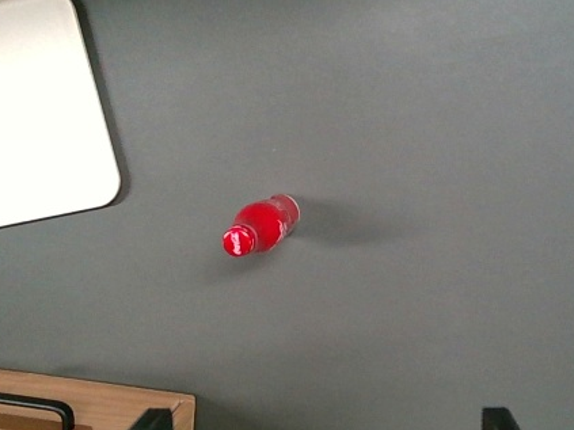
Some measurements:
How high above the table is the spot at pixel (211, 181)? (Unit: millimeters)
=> 0 mm
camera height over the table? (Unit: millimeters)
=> 644 mm
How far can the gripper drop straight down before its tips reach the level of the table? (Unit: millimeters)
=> 501 mm
